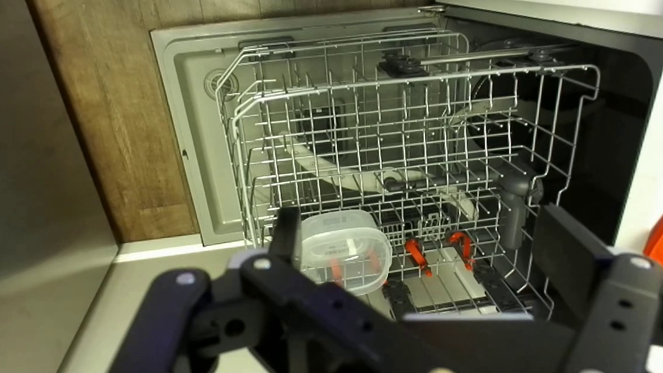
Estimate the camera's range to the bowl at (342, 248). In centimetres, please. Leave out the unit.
77.7
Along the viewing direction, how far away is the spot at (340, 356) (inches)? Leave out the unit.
3.2
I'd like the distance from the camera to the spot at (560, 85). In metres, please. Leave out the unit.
0.651
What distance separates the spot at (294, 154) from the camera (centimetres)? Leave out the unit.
79.7
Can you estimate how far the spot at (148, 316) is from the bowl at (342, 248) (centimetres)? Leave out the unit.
69.0
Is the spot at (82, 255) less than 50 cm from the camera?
No
